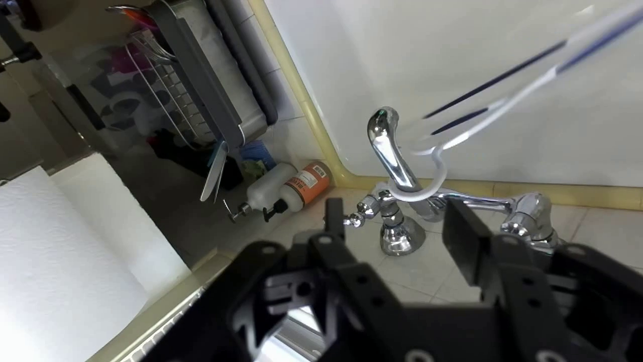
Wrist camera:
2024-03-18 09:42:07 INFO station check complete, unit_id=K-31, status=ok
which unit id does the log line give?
K-31

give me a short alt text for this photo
a black gripper near a chrome tap on pale tiles, with bottles and a rack off to the left.

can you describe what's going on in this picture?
a black gripper is reaching in from the bottom of the frame towards a chrome tap on a pale tiled surface, with a curved white piece right by the tap. off to the left there's a bottle with an orange label and a wire rack with things in it. a big shiny white surface with a yellowish edge fills the upper right.

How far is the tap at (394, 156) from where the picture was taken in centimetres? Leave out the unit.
37.3

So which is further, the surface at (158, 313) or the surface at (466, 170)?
surface at (158, 313)

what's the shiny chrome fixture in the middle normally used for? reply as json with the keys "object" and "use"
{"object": "tap", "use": "running and controlling water"}

